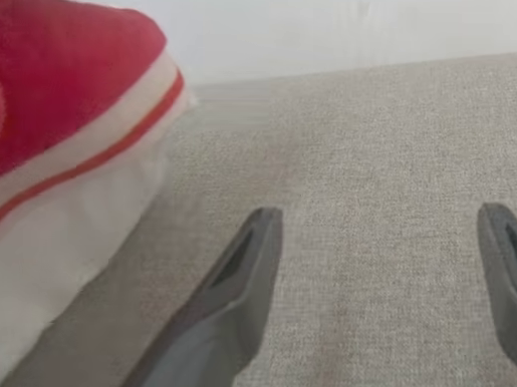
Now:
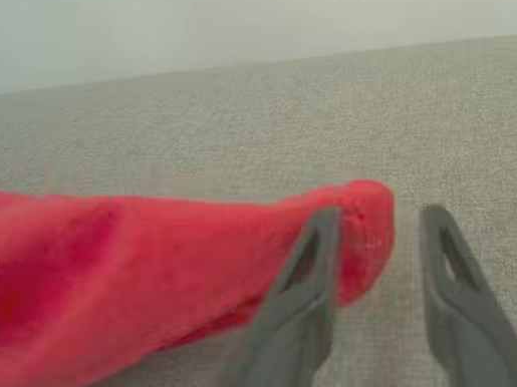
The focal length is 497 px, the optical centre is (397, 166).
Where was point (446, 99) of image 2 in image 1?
[483, 104]
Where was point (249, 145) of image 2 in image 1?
[290, 147]
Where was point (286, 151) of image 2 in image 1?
[331, 152]
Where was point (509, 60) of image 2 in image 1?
out of view
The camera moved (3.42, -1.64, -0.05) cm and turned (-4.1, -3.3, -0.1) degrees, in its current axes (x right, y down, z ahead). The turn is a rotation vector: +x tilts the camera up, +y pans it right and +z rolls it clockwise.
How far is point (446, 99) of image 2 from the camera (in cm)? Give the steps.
In image 1: (483, 104)
Lens distortion: small
Corrected for the turn = (483, 104) rotated by (4.1, 3.3, 0.1) degrees = (514, 67)
Shift in x = 514 - 446 = 68 px
Pixels from centre = 514 - 397 = 117 px
Depth = (focal length * move right - pixels from centre * move ahead) / shift = (497 * 3.42 - 117 * (-0.05)) / 68 = (1699.74 - (-5.85)) / 68 = 1705.59 / 68 = 25.1 cm
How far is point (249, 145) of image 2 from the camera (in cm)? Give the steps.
In image 1: (290, 147)
Lens distortion: small
Corrected for the turn = (290, 147) rotated by (4.1, 3.3, 0.1) degrees = (319, 111)
Shift in x = 319 - 249 = 70 px
Pixels from centre = 319 - 397 = -78 px
Depth = (focal length * move right - pixels from centre * move ahead) / shift = (497 * 3.42 - (-78) * (-0.05)) / 70 = (1699.74 - 3.9) / 70 = 1695.84 / 70 = 24.2 cm
